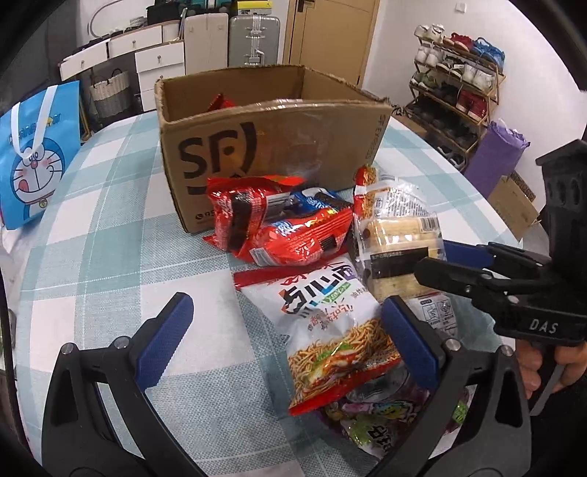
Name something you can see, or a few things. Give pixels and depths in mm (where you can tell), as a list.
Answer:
- open SF cardboard box (264, 147): 174 mm
- checked table (110, 228): 206 mm
- blue Doraemon bag (33, 154)
- clear cracker pack (396, 250)
- white noodle bag (330, 323): 112 mm

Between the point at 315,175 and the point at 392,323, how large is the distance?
17.2 centimetres

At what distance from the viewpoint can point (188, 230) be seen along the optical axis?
20.6 cm

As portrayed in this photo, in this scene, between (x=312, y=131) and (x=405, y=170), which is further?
(x=405, y=170)

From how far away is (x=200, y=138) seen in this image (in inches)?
5.58

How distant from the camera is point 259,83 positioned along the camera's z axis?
0.918 feet

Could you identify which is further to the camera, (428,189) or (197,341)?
(428,189)

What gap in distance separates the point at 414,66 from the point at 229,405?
2586 millimetres

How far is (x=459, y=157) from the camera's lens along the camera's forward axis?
131.4cm

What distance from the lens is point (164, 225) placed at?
21.8 cm

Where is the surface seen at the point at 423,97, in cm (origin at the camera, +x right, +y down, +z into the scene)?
(119.3, -116.3, 145.7)

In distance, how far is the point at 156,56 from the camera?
3.524ft

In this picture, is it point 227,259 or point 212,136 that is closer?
point 212,136

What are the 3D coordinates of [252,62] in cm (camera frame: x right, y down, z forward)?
(-25.7, -124.2, 132.4)

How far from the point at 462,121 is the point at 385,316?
6.378 ft

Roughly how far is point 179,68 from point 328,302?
1.874 meters

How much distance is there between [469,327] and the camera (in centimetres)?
15.0

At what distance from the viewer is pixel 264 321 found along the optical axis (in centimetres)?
16.8
